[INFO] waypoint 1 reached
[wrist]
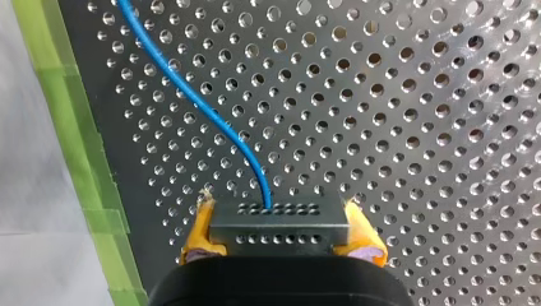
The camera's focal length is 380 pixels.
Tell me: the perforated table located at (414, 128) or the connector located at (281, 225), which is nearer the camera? connector
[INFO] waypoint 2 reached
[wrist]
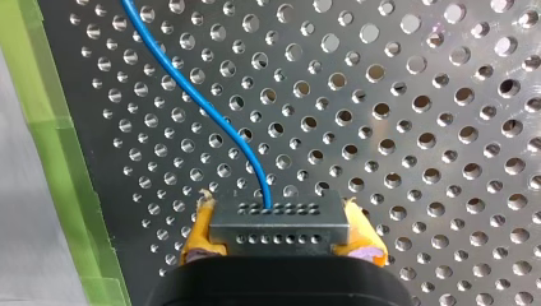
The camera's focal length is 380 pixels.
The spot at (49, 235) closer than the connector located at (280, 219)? No
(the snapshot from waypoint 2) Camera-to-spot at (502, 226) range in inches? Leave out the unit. 8.2
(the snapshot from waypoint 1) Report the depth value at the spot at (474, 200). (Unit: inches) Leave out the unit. 10.9
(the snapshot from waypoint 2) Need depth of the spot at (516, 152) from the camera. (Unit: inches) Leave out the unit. 7.7
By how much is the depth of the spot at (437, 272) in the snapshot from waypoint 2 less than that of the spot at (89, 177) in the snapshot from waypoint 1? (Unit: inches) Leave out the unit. 4.4
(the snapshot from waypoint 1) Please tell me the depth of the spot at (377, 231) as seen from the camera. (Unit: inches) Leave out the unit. 12.0
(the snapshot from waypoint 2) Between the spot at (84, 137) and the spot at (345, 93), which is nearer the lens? spot at (345, 93)
